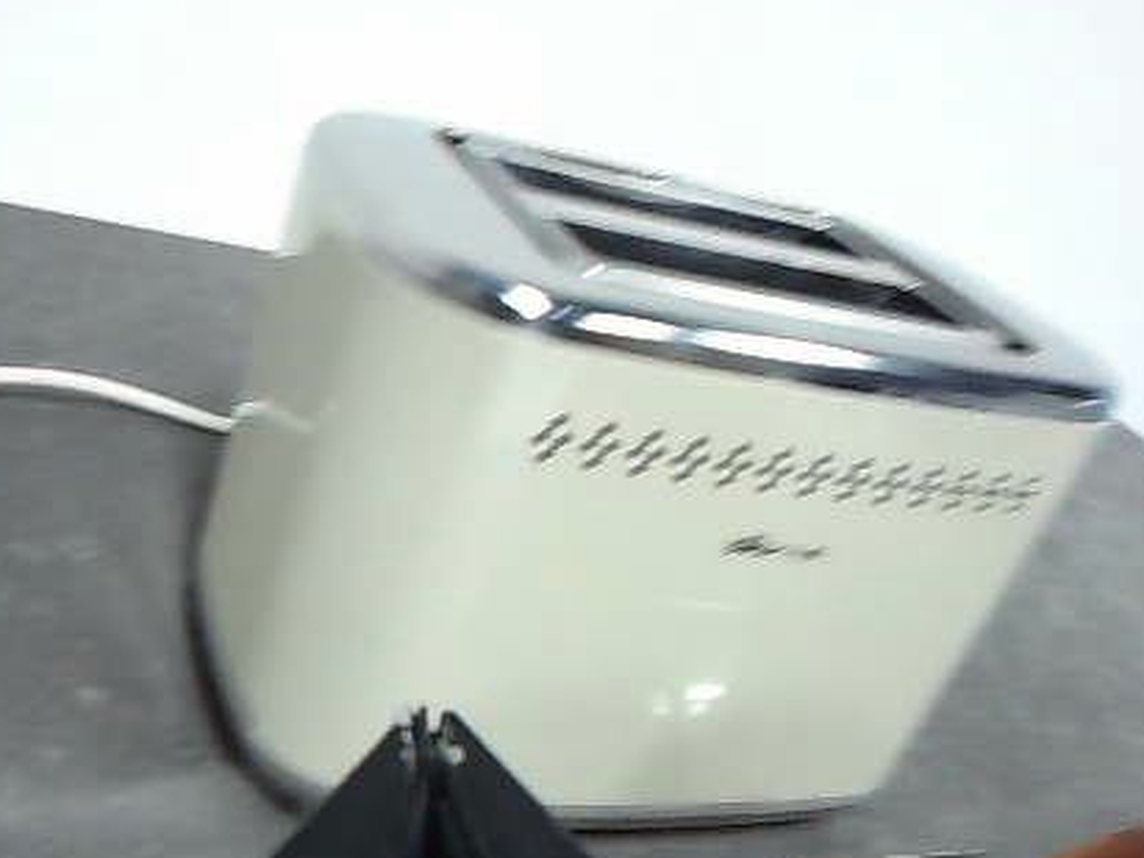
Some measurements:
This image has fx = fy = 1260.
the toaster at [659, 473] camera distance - 32.1 cm
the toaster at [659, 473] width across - 24.3 cm
